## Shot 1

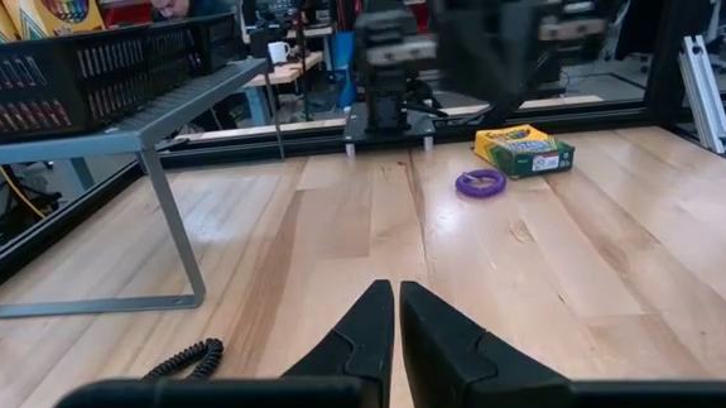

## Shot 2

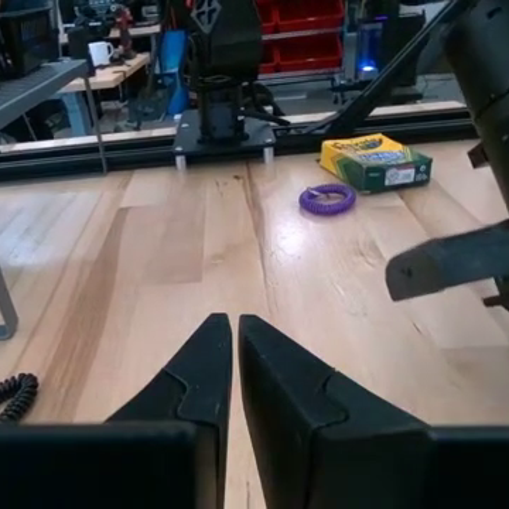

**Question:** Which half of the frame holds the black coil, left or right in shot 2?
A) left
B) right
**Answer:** A

